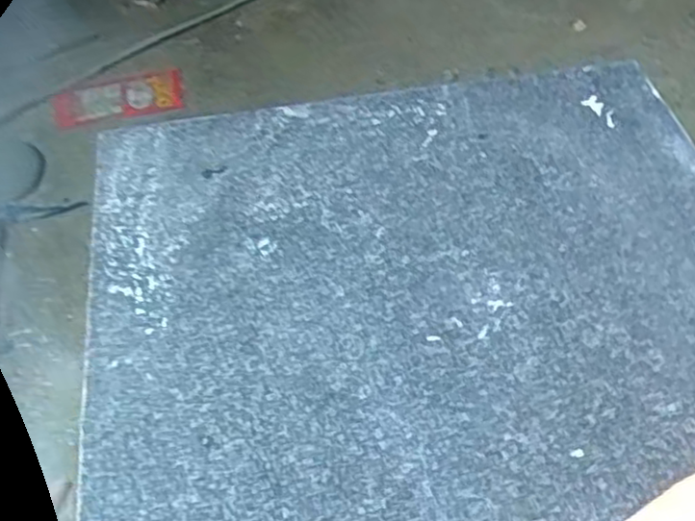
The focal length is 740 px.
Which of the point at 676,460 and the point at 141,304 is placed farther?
the point at 141,304

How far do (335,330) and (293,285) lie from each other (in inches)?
2.06

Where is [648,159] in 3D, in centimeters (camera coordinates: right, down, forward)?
(26.1, -8.8, 63.8)

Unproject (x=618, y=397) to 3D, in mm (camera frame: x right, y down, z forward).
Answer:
(184, 93, 500)

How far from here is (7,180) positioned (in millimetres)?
958

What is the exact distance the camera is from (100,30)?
1107 mm

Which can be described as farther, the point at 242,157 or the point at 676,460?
the point at 242,157

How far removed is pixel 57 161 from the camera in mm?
1006

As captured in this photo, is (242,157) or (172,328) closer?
(172,328)

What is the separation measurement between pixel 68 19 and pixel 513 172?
2.480ft

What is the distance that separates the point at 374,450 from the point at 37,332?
51.0cm

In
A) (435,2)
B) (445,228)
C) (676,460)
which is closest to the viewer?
(676,460)

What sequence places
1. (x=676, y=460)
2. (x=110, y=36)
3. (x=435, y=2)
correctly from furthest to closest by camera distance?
(x=435, y=2) → (x=110, y=36) → (x=676, y=460)

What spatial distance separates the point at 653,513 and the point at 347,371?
0.281 meters

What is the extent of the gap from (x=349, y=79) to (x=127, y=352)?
75.1 cm

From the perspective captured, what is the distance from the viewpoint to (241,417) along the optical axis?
1.638 ft

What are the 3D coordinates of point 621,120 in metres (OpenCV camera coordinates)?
(0.248, -0.127, 0.667)

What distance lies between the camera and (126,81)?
43.37 inches

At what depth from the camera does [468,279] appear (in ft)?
1.853

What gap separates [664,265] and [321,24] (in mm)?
821

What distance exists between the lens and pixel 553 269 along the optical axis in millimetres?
570

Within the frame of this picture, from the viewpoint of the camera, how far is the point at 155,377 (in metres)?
0.518

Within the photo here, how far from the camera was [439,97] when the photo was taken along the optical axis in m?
0.696
